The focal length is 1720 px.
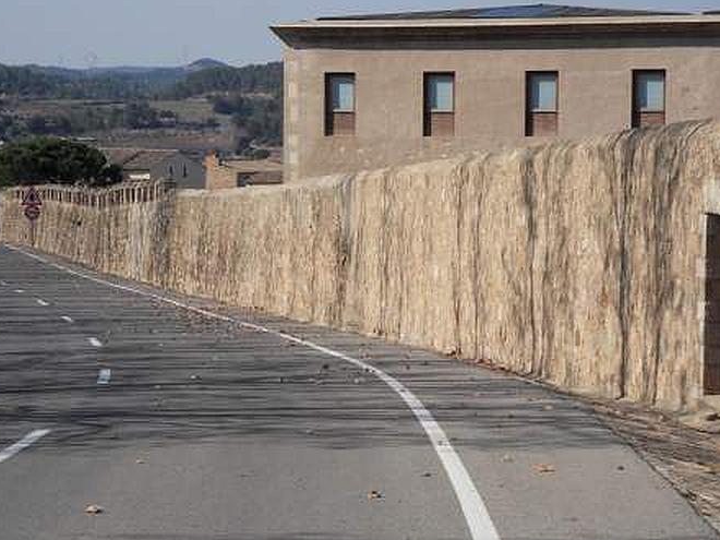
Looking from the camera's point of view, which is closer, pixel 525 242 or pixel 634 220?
pixel 634 220

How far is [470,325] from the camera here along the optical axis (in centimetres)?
2445

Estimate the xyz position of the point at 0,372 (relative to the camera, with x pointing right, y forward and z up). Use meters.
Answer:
(-4.47, 21.40, -1.27)

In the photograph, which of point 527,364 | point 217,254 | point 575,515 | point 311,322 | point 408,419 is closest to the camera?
point 575,515

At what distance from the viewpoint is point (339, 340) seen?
2830 cm

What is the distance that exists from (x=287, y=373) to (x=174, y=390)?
2500 millimetres

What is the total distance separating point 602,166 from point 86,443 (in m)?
7.46

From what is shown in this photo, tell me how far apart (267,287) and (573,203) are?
18998 mm

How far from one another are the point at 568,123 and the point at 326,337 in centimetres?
2063

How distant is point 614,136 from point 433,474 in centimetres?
777

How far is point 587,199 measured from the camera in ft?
64.0

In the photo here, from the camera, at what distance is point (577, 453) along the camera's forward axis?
13371mm

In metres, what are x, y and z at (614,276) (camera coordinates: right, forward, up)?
(2.76, 18.70, -0.07)

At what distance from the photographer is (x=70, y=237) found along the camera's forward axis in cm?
7774

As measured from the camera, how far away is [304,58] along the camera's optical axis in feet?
164

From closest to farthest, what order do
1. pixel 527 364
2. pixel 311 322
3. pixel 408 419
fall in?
pixel 408 419
pixel 527 364
pixel 311 322

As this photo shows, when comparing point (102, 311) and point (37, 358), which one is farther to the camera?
point (102, 311)

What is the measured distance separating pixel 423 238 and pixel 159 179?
29937 mm

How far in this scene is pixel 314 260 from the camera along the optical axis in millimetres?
33901

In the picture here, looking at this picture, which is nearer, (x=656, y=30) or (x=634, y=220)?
(x=634, y=220)

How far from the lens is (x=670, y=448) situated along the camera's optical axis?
14.4 metres

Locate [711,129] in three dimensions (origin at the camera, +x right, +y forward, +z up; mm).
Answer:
(3306, 16220, 1323)

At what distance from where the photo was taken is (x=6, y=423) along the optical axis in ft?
51.5
